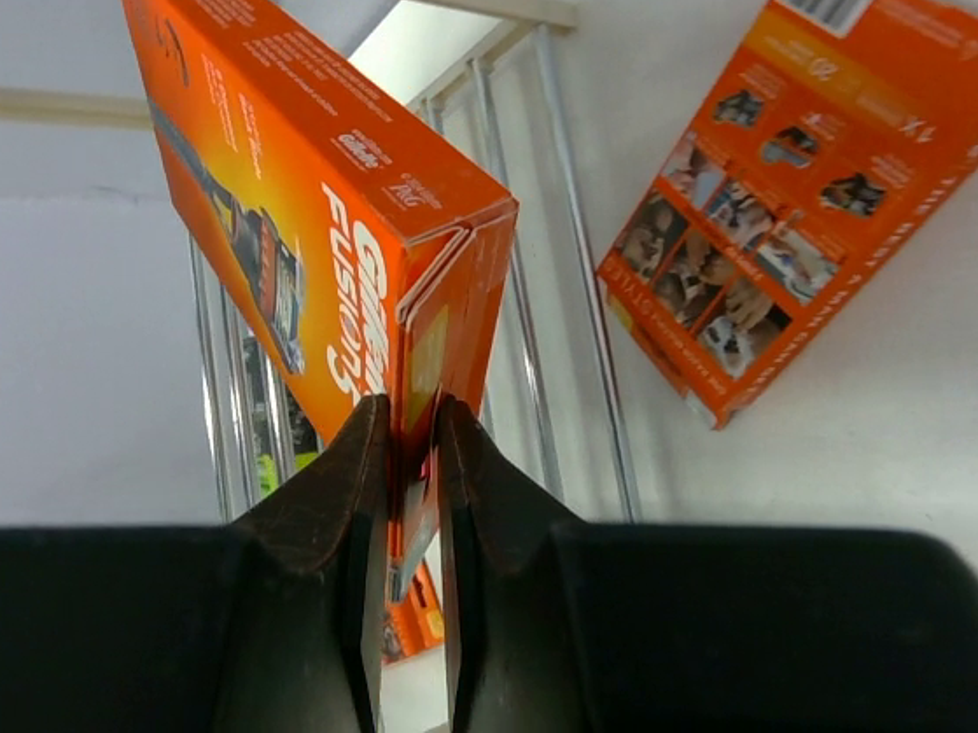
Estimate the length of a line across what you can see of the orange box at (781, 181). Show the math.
Real size ≈ 9.9 cm
Edges: (691, 124), (893, 252)
Apparent size = √((893 - 691)² + (252 - 124)²) = 239 px
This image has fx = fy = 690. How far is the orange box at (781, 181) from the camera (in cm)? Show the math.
Distance = focal length · real size / apparent size = 690 · 9.9 / 239 = 28.6 cm
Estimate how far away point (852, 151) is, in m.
0.256
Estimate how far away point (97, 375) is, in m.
0.889
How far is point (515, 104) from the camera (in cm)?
45.5
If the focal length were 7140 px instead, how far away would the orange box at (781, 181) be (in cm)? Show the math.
Distance = focal length · real size / apparent size = 7140 · 9.9 / 239 = 295.8 cm
